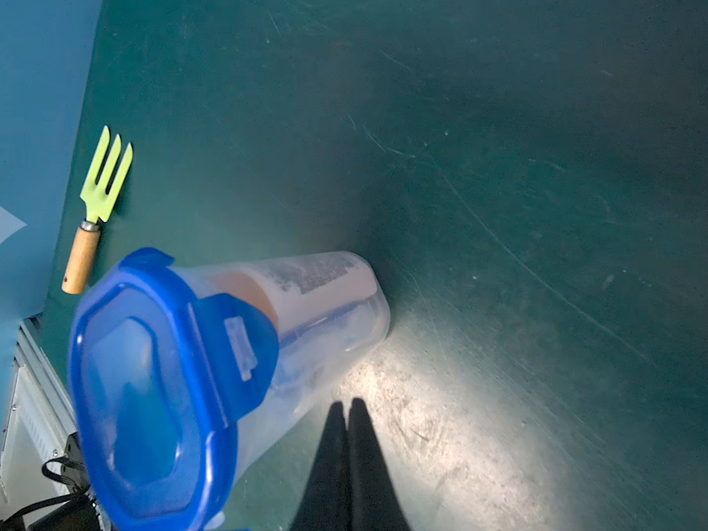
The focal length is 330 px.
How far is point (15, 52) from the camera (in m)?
0.384
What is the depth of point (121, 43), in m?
0.388
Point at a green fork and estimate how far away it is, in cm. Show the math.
Location: (99, 198)
Endpoints: (65, 292), (120, 136)
Span in the image = sqrt((120 - 65)^2 + (292 - 136)^2) = 165 px
Physical span: about 19.1 cm
Distance from the camera = focal length * physical span / span in the image = 330 * 19.1 / 165 = 38.2 cm
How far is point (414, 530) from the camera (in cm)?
21.4
